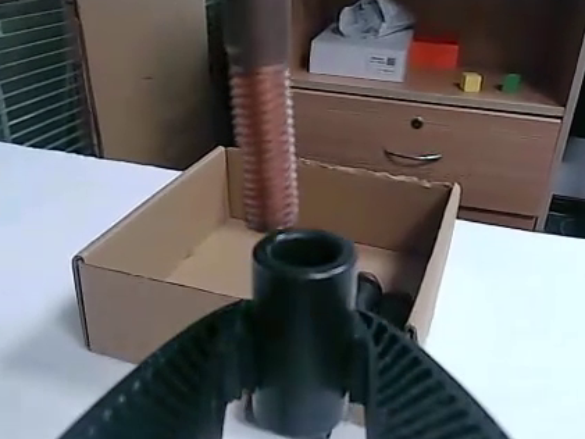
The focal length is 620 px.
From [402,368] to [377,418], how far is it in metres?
0.015

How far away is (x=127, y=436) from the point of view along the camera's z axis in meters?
0.093

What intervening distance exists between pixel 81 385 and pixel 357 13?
4.358 ft

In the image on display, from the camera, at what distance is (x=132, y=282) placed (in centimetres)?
31.7

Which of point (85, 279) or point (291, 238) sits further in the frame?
point (85, 279)

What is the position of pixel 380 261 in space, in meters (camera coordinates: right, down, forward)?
(0.065, 0.031, 0.459)

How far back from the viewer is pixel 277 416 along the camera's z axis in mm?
136

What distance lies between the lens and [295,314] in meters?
0.126

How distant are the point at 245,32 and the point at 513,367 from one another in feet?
0.985

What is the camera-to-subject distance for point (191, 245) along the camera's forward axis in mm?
454

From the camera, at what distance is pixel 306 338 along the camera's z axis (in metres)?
0.128

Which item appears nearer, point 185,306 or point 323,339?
point 323,339

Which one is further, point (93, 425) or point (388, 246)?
point (388, 246)

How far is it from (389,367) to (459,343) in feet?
0.885

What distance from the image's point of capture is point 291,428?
13.6cm

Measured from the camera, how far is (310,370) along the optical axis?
130mm

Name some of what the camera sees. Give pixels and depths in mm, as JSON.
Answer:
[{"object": "black sleeve", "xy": [303, 328], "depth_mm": 127}]

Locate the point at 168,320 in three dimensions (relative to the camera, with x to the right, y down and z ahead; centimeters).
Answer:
(-6.2, 5.1, 31.8)
